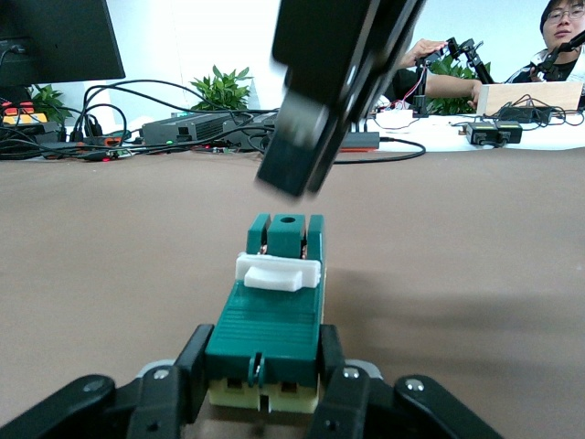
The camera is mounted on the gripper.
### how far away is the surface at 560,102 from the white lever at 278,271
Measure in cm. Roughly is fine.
123 cm

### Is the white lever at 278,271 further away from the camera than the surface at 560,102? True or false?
false

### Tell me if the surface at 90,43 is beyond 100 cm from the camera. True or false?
false

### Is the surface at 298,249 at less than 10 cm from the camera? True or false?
false

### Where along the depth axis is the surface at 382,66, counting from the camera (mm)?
169 mm

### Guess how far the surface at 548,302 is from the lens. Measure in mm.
201 mm

